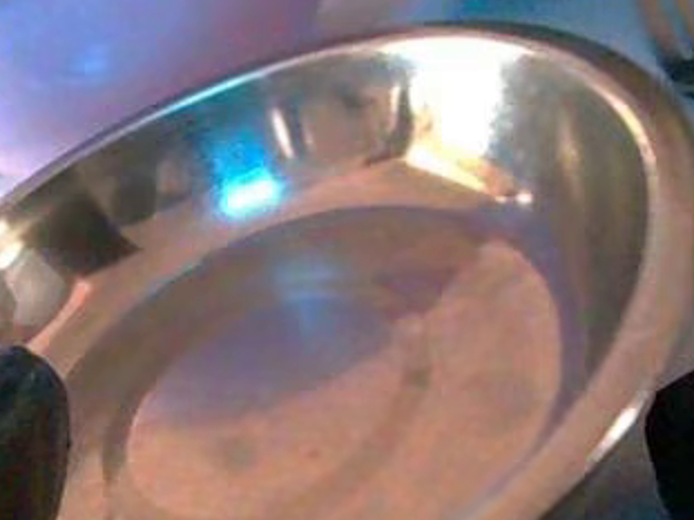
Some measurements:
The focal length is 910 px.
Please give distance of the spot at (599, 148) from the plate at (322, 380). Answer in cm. 5.7 cm
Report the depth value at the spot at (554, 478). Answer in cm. 8.3 cm
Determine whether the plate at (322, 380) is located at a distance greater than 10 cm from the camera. yes
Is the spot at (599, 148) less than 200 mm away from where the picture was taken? yes
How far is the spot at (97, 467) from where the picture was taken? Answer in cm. 15.7 cm
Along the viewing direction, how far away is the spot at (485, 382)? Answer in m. 0.135 m
